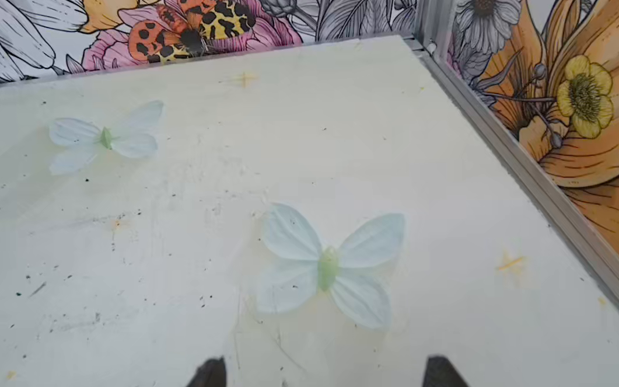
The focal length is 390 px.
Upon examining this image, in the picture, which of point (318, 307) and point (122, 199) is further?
point (122, 199)

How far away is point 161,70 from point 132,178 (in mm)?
153

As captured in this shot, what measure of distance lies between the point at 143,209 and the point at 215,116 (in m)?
0.112

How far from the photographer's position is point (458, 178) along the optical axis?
0.315 metres

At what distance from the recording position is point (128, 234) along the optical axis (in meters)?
0.295

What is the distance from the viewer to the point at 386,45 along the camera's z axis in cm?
44.8

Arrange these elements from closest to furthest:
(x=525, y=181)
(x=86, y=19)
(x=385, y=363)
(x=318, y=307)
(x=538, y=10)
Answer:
(x=385, y=363)
(x=318, y=307)
(x=525, y=181)
(x=538, y=10)
(x=86, y=19)

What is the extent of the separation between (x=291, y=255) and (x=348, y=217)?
0.050 metres

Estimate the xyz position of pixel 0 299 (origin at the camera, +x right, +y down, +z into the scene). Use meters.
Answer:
(-0.197, 0.061, 0.267)

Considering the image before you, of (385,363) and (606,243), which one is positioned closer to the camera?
(385,363)

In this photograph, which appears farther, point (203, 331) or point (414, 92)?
point (414, 92)

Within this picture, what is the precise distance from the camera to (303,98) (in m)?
0.391

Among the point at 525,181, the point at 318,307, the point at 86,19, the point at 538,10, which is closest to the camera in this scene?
the point at 318,307

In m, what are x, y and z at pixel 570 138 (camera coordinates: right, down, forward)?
(0.238, -0.047, 0.343)

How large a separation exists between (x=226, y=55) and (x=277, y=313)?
0.306 meters

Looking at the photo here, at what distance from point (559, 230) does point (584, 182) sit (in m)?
0.094

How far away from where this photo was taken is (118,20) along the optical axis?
1.464ft

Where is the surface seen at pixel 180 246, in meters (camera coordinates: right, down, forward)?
(-0.090, 0.033, 0.286)

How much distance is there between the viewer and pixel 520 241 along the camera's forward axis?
276 millimetres

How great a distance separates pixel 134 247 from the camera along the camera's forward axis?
0.944 ft

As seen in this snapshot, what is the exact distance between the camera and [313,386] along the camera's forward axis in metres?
0.224

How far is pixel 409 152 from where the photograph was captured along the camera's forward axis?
335mm

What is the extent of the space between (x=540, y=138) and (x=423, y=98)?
0.122 meters
